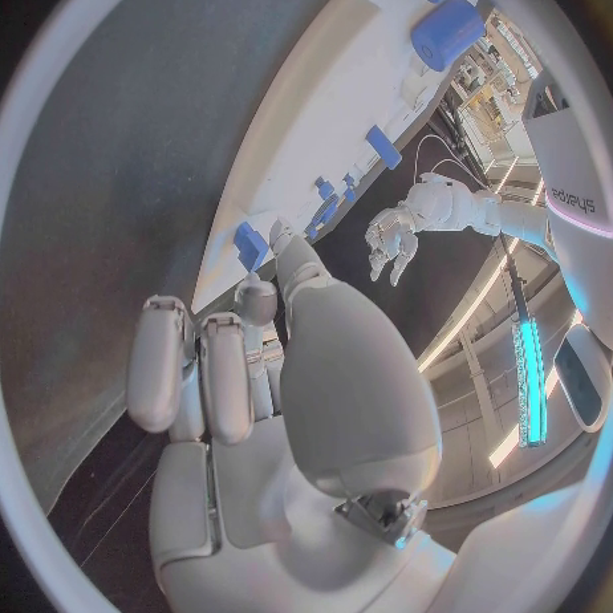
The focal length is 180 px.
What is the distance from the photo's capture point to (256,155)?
7.3 cm

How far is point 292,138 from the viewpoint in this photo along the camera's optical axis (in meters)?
0.070

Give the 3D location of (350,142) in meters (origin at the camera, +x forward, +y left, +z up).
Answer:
(0.128, -0.039, 0.114)

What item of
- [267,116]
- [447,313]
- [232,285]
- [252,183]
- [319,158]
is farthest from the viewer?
[447,313]

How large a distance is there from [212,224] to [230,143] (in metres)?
0.044

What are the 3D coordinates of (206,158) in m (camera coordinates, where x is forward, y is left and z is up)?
(0.060, 0.043, 0.051)

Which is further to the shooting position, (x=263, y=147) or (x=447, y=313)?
(x=447, y=313)

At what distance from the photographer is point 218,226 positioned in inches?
3.75

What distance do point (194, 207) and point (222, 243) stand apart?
1.63 inches

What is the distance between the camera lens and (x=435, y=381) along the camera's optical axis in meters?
2.573

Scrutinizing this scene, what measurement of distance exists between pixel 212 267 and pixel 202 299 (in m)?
0.043

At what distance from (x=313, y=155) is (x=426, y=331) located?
1.553 meters

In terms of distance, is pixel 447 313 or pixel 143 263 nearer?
pixel 143 263

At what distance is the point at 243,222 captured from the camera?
0.389 ft

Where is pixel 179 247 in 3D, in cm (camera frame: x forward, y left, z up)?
(8.5, 7.2, 2.7)

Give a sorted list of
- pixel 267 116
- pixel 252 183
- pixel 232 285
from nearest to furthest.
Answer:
pixel 267 116, pixel 252 183, pixel 232 285

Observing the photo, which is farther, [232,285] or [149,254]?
[232,285]

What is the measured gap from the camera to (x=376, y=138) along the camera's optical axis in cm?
13.0

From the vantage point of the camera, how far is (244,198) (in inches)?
3.39

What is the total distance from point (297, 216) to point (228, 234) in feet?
0.391

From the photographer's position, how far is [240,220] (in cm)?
11.4

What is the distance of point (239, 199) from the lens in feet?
0.284
